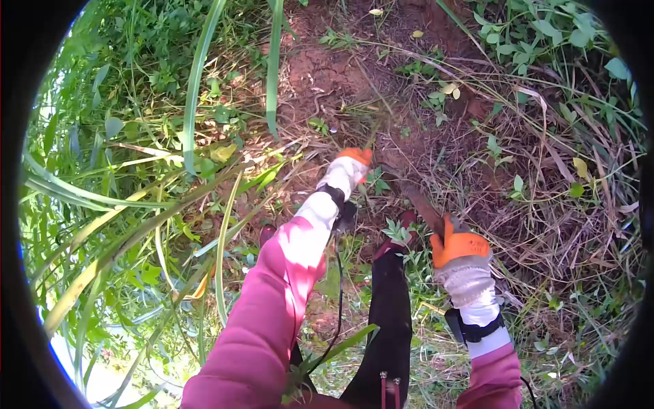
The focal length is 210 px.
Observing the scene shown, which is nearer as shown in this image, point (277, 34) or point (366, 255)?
point (277, 34)

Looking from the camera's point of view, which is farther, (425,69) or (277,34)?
(425,69)

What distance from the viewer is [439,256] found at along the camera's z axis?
302 mm

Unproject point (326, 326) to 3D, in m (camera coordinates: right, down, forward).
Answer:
(-0.070, 0.767, 1.130)

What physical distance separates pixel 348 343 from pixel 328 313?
32.92 inches

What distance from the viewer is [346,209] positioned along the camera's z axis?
42.4cm

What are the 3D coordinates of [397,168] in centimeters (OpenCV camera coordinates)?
(20.3, -11.8, 69.1)

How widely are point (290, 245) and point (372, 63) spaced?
0.630 meters

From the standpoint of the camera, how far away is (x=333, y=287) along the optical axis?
3.095 feet

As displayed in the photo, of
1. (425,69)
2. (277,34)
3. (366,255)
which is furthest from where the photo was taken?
(366,255)

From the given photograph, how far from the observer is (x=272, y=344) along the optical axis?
163mm

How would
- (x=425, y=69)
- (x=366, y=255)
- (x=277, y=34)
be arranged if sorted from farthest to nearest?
(x=366, y=255) > (x=425, y=69) > (x=277, y=34)

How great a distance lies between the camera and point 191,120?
0.149m

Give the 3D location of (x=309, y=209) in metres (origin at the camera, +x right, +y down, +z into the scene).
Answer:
(-0.047, 0.012, 0.343)

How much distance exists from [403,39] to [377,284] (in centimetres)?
83.1

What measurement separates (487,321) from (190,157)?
0.436m

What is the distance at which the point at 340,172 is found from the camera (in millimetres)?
410

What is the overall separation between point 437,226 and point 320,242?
0.738ft

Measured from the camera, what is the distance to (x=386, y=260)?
0.712m

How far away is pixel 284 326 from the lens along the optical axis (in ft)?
0.636

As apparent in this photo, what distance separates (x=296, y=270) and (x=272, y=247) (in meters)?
0.047

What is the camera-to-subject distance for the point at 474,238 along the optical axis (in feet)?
0.878
